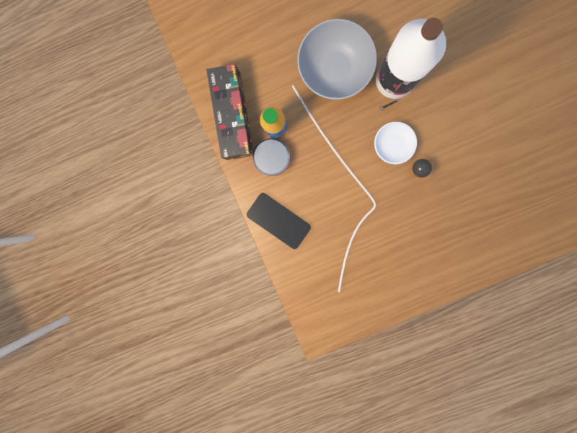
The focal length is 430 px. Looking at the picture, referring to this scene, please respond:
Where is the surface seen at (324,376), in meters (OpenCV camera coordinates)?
(0.153, 0.670, 1.798)

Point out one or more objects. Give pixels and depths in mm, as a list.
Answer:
- bowl (337, 59): 982 mm
- bottle (411, 57): 733 mm

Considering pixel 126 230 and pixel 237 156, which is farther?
pixel 126 230

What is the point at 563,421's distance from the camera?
1.752 metres

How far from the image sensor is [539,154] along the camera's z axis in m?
0.973

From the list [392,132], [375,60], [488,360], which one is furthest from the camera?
[488,360]

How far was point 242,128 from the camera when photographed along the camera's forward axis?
936 mm

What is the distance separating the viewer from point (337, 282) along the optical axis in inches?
39.99

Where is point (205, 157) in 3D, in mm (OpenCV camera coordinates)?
(-342, -243, 1774)

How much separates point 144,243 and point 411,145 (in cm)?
124.8

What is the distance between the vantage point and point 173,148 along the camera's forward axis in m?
1.779

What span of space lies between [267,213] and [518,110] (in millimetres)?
617

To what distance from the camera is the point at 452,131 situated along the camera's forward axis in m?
0.981

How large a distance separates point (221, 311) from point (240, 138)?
1054 millimetres

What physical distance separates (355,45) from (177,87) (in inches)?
40.07

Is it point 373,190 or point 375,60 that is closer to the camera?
point 375,60

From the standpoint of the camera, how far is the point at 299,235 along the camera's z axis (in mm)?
1006

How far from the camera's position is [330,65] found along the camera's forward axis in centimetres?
98.4
